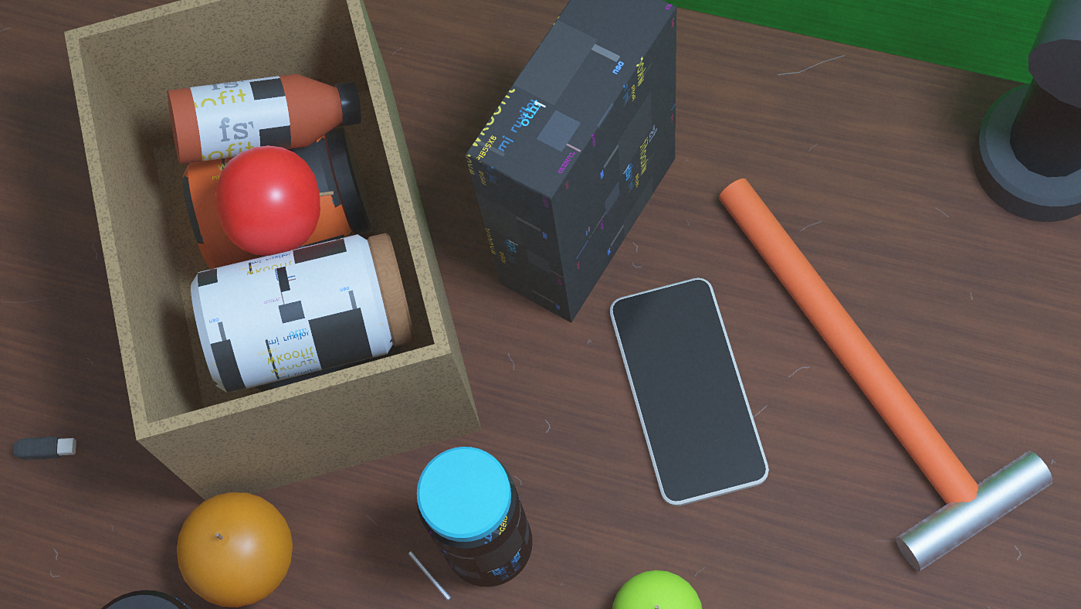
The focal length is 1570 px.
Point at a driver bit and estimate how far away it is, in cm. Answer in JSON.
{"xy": [429, 575], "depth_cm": 109.1}
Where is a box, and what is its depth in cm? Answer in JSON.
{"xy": [577, 148], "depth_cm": 95.9}
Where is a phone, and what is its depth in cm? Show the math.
Pixel: (688, 392)
Edges: (659, 288), (718, 494)
Size in the image = √((718 - 659)² + (494 - 288)²) = 214 px
Actual size ≈ 15.8 cm
Depth = focal length · actual size / size in the image = 1570 · 15.8 / 214 = 115.9 cm
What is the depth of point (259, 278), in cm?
100.4
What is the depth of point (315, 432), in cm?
103.8
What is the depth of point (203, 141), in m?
1.072
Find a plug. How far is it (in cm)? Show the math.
Pixel: (44, 447)
Edges: (13, 449), (74, 446)
Size in the image = √((74 - 13)² + (449 - 446)²) = 61 px
Actual size ≈ 4.5 cm
Depth = focal length · actual size / size in the image = 1570 · 4.5 / 61 = 115.8 cm
